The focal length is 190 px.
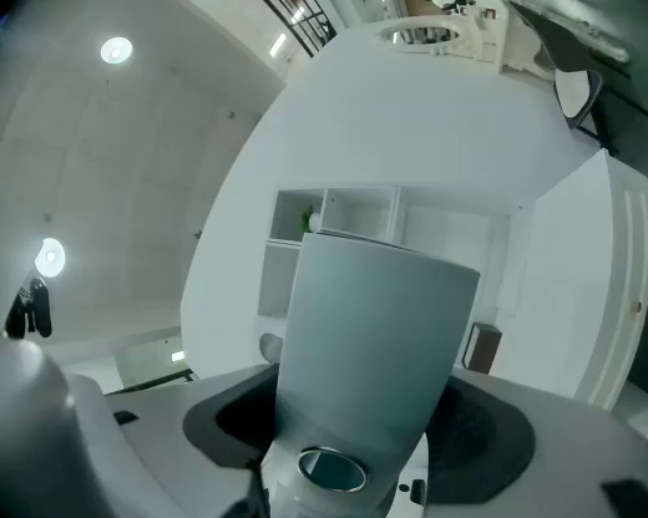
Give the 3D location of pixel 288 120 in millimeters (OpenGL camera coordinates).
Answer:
(-318, 1144, -1386)

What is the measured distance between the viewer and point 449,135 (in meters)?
0.73

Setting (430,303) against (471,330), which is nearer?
(430,303)

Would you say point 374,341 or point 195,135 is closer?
point 374,341

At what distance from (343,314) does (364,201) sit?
876 mm

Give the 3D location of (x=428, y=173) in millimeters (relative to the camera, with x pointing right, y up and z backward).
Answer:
(487, 422, -785)

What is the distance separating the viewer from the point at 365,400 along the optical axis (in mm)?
69

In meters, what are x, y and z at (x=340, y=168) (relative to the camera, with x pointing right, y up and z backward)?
(0.090, 0.534, -1.059)

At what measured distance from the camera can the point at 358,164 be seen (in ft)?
3.28

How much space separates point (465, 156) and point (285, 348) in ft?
3.44

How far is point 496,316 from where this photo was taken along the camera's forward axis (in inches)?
21.77

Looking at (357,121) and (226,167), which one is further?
(226,167)

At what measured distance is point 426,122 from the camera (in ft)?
2.62

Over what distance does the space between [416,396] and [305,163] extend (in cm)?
134.9

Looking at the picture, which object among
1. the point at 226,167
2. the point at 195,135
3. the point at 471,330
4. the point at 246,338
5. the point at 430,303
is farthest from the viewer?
the point at 226,167

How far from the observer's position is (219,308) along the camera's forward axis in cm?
159.9

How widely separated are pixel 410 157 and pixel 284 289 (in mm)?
1008

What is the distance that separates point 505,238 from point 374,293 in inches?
36.15

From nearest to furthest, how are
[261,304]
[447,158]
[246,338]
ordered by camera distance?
[447,158]
[261,304]
[246,338]

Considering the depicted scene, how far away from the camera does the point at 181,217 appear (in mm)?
3187

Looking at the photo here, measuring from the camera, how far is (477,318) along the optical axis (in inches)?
24.62

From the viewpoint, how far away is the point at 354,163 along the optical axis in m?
1.02

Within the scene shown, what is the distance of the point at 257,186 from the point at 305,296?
62.85 inches
